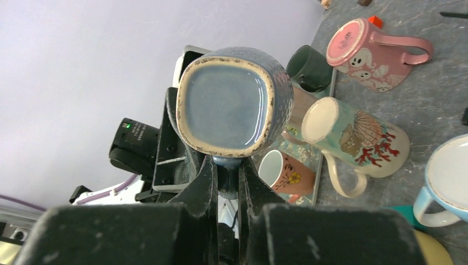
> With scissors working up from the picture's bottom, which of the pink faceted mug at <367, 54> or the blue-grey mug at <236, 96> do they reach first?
The blue-grey mug.
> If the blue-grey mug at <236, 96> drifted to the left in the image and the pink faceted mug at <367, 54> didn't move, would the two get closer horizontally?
No.
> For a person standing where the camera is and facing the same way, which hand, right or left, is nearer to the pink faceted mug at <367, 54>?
Right.
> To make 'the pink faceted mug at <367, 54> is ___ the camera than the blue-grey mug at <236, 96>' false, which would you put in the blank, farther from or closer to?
Closer to.
